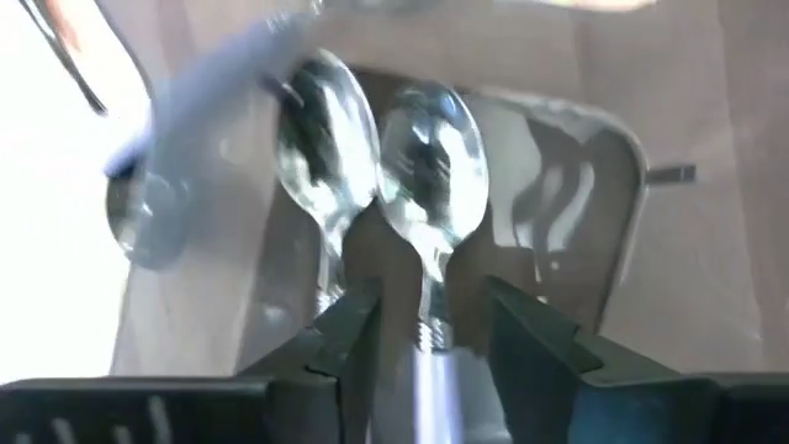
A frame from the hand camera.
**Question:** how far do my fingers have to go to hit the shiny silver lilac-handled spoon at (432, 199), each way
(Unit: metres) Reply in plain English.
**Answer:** Head 0.001 m to the left, 0.025 m up and 0.008 m forward.

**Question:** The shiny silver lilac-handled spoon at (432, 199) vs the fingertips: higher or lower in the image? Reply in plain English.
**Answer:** The shiny silver lilac-handled spoon at (432, 199) is higher in the image.

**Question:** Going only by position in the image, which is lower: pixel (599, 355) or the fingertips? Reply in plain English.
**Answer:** Pixel (599, 355) is lower in the image.

